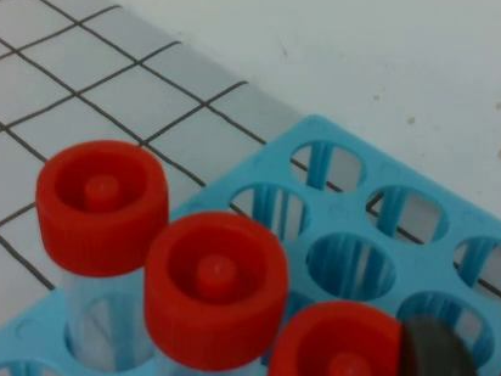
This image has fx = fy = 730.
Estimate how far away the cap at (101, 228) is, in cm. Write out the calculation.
Physical size ≈ 3.1 cm
Opposite edges: (101, 141), (101, 276)
Apparent size = 276 − 141 = 135 px
Depth = focal length × physical size ÷ apparent size = 730 × 3.1 ÷ 135 = 16.8 cm
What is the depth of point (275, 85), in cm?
33.8
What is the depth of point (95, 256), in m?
0.153
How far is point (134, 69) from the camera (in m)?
0.356
